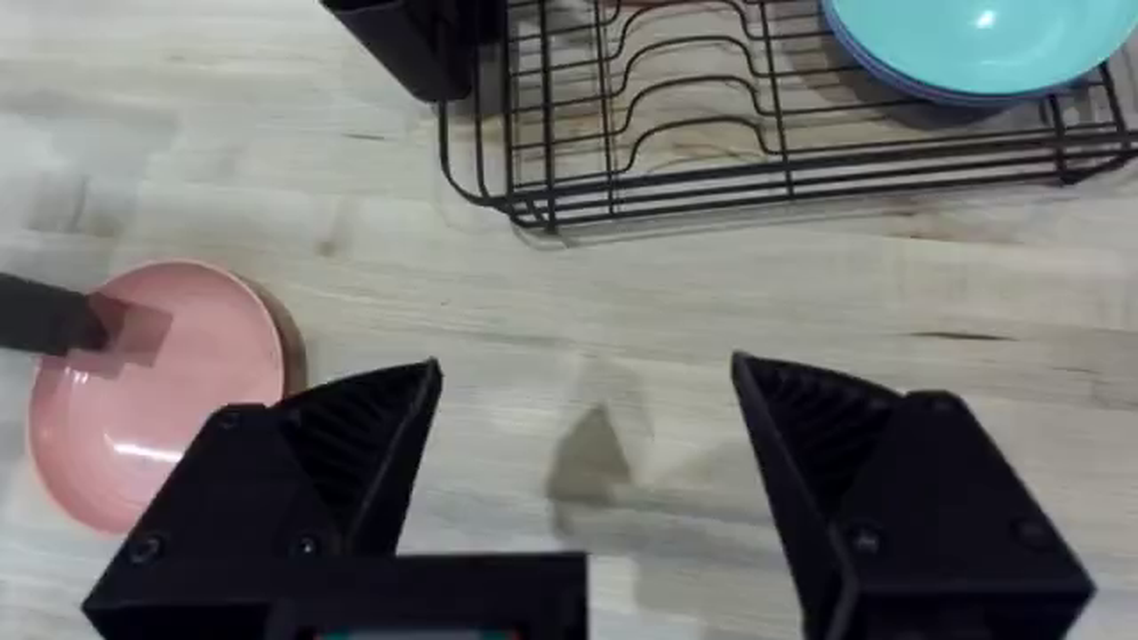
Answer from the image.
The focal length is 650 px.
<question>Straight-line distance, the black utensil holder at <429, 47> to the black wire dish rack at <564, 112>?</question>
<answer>about 4.3 inches</answer>
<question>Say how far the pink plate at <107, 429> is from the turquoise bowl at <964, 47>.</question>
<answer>about 23.3 inches</answer>
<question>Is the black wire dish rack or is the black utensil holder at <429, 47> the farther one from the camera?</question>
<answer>the black wire dish rack</answer>
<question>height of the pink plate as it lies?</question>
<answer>about 0.7 inches</answer>
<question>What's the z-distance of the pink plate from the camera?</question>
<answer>about 17.2 inches</answer>
